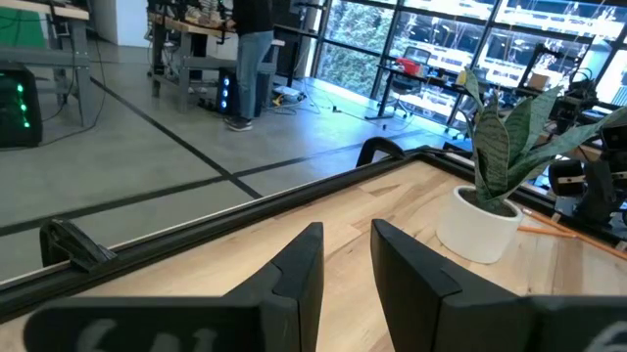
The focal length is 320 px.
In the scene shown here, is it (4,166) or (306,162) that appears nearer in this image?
(4,166)

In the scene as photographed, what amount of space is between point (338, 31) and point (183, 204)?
4127mm

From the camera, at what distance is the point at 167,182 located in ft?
6.898

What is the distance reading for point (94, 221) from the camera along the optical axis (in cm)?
161.2

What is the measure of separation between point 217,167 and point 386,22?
354.5 cm

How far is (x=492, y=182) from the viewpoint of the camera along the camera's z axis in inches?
16.81

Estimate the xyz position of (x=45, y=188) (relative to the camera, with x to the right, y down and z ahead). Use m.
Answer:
(-1.538, 0.049, 1.781)

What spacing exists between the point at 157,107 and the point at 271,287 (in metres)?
3.868

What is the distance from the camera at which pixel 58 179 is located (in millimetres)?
1882

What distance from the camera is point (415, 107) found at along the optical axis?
480.3 centimetres

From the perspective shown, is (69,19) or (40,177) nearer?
(40,177)

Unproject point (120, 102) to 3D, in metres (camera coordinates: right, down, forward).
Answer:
(-2.049, -0.811, 3.297)

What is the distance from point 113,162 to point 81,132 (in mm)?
609

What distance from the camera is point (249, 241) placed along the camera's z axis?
377mm

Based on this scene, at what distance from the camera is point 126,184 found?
197.7 centimetres

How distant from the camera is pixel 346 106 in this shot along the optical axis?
5.074 metres

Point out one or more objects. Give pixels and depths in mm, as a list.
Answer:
- black frame rail [245, 211]: 408 mm

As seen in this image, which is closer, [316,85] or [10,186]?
[10,186]
